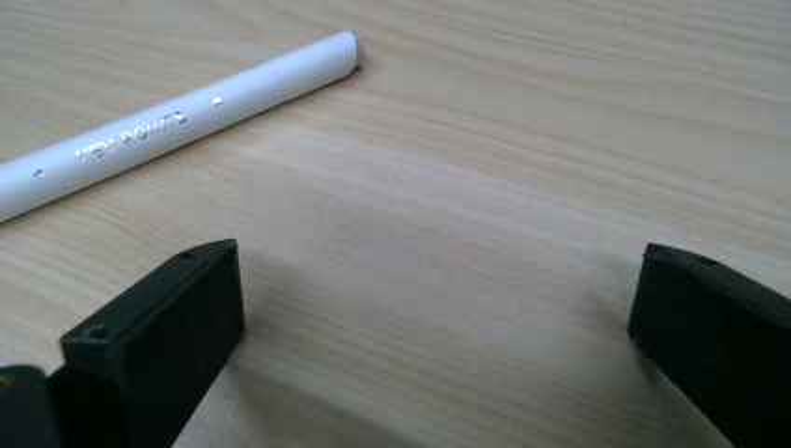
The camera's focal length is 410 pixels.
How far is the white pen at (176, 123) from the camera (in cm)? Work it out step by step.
True span ≈ 1.2 cm
Edges: (167, 101), (185, 142)
Apparent span = √((185 − 167)² + (142 − 101)²) = 45 px
Distance from the camera = focal length × true span / apparent span = 410 × 1.2 / 45 = 10.9 cm
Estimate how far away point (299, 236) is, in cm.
10.8
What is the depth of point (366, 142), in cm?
12.3
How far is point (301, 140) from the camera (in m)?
0.123
